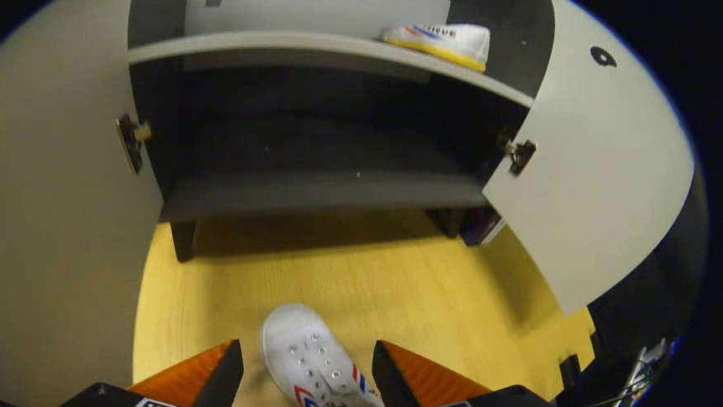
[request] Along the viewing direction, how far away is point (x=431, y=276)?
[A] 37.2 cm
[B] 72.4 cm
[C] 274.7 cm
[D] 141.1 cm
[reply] A
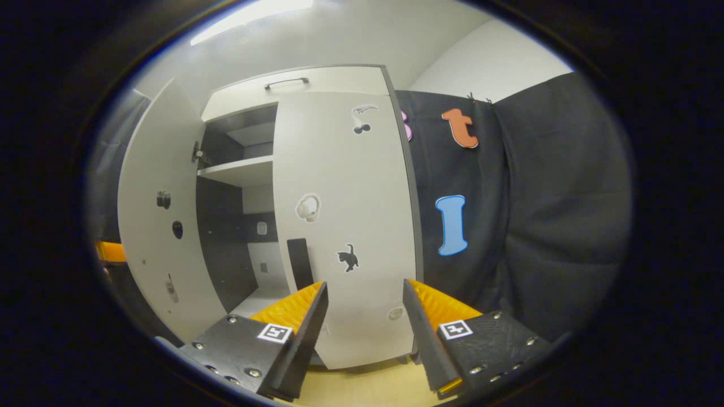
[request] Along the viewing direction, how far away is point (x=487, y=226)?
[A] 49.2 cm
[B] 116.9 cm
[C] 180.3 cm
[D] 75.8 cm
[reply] D
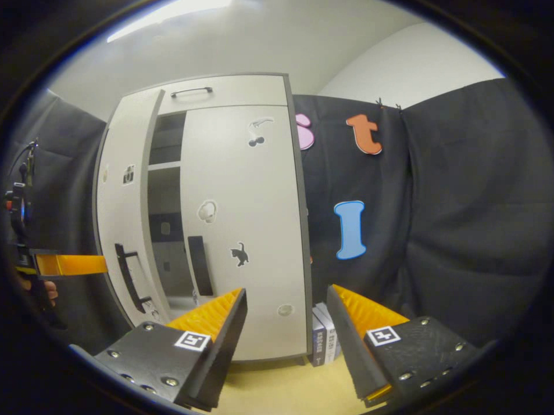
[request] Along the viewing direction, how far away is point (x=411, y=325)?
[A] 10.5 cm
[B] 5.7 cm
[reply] B
